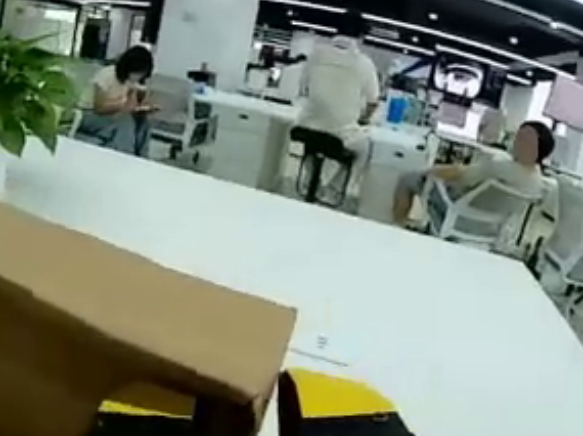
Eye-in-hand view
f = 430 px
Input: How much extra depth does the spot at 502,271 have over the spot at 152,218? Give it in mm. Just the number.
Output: 213
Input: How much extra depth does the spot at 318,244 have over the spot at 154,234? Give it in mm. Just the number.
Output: 131
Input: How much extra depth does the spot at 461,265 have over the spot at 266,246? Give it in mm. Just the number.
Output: 146
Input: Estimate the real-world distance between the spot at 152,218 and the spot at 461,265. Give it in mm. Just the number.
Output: 584
